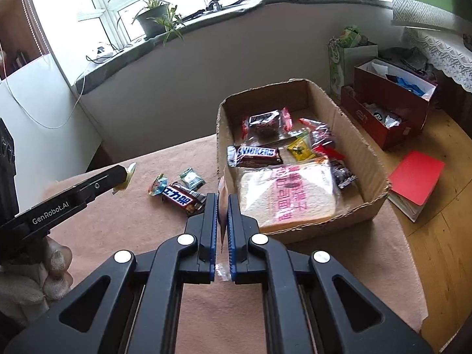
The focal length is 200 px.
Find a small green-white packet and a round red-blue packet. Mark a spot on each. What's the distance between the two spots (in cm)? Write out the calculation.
Small green-white packet: at (192, 178), depth ≈ 31.6 cm
Round red-blue packet: at (157, 187), depth ≈ 30.5 cm
Difference across the image ≈ 5.6 cm
Depth difference = 31.6 - 30.5 = 1.1 cm
Total distance = sqrt(difference across the image^2 + depth difference^2) = sqrt(5.6^2 + 1.1^2) = 5.7 cm
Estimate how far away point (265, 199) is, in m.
0.20
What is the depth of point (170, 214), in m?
0.28
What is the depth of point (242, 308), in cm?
15.6
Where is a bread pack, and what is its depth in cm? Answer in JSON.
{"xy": [286, 197], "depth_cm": 19.4}
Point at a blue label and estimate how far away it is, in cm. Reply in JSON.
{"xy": [182, 197], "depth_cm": 27.6}
